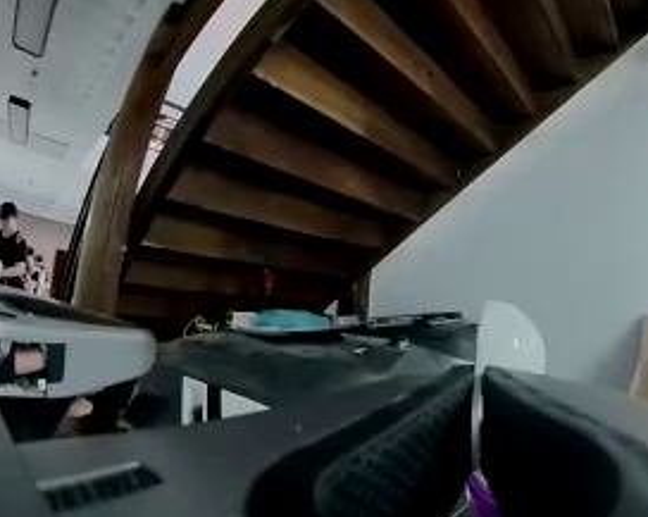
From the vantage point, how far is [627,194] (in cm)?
114.1

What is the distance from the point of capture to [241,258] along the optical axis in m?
1.726

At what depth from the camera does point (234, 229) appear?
1.690m

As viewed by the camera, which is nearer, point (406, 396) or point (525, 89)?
point (406, 396)

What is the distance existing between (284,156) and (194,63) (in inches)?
19.78

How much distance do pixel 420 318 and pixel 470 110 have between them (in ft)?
2.936

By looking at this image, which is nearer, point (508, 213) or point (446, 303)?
point (508, 213)

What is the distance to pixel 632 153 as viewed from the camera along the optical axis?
1.124 meters

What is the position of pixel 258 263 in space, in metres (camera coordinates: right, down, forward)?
(-0.299, 0.023, 1.777)

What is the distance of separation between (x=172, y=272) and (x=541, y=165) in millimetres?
1771

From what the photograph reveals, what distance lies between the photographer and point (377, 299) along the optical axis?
6.926 feet

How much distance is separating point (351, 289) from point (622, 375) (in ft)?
5.026

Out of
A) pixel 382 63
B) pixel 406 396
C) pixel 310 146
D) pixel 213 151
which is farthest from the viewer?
pixel 310 146

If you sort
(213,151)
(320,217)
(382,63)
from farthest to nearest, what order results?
(320,217), (213,151), (382,63)

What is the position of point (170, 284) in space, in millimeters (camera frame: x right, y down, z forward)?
(-689, 124, 1730)

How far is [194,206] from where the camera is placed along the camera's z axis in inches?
53.88

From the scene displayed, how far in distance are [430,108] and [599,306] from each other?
1110 mm

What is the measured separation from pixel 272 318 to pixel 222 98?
614 mm

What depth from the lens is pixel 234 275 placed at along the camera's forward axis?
1.929 metres

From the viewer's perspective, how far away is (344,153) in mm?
1481

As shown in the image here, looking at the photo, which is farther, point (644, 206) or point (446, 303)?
point (446, 303)

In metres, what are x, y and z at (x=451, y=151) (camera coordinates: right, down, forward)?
(0.584, -0.512, 1.606)

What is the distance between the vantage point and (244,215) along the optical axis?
1488 mm
